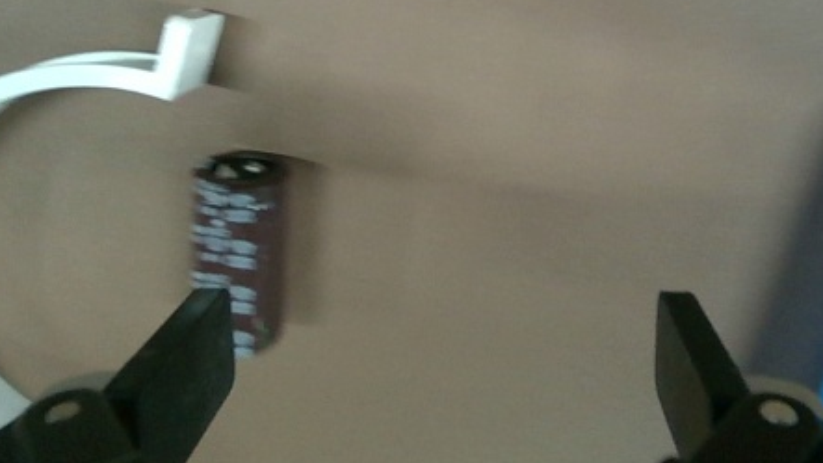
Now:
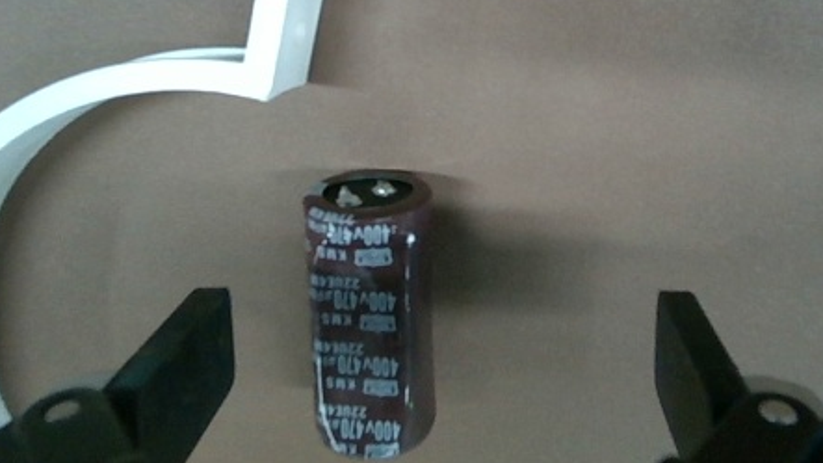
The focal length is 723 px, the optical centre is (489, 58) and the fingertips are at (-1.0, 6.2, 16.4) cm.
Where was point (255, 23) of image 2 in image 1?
[164, 44]
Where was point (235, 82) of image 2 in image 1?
[144, 85]
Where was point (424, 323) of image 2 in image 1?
[279, 264]
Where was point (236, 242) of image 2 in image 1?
[140, 195]
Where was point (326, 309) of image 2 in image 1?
[201, 249]
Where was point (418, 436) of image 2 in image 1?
[268, 344]
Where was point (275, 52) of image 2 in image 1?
[179, 66]
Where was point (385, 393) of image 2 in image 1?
[244, 312]
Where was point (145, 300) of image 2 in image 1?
[67, 233]
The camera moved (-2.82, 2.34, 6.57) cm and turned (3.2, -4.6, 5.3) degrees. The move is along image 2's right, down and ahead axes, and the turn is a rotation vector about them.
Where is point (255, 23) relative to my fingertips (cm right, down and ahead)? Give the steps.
In image 1: (164, 44)
Lens distortion: small
Corrected for the turn = (164, 44) rotated by (-3.2, 4.6, -5.3) degrees = (233, 111)
Disparity in y = 111 - 23 = 88 px
Pixels from centre = 111 - 58 = 53 px
Depth = (focal length · move down - pixels from centre · move ahead) / disparity = (723 · 2.34 - 53 · 6.57) / 88 = (1691.82 - 348.21) / 88 = 1343.61 / 88 = 15.3 cm
Right of the camera = (x - centre x) · depth / focal length = (255 - 489) · 15.3 / 723 = -5.0 cm
Down from the camera = (y - centre y) · depth / focal length = (23 - 58) · 15.3 / 723 = -0.7 cm
From the fingertips = (right, down, depth) - fingertips = (-5.0, -0.7, 15.3) - (-1.0, 6.2, 16.4) = (-4.0, -6.9, -1.1) cm
Between the fingers? no
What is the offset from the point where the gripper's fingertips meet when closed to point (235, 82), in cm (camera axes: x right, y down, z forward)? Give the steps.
In image 1: (144, 85)
Lens distortion: small
Corrected for the turn = (144, 85) rotated by (-3.2, 4.6, -5.3) degrees = (217, 152)
Disparity in y = 152 - 82 = 70 px
Pixels from centre = 152 - 58 = 94 px
Depth = (focal length · move down - pixels from centre · move ahead) / disparity = (723 · 2.34 - 94 · 6.57) / 70 = (1691.82 - 617.58) / 70 = 1074.24 / 70 = 15.3 cm
Right of the camera = (x - centre x) · depth / focal length = (235 - 489) · 15.3 / 723 = -5.4 cm
Down from the camera = (y - centre y) · depth / focal length = (82 - 58) · 15.3 / 723 = 0.5 cm
From the fingertips = (right, down, depth) - fingertips = (-5.4, 0.5, 15.3) - (-1.0, 6.2, 16.4) = (-4.4, -5.7, -1.1) cm
Between the fingers? no
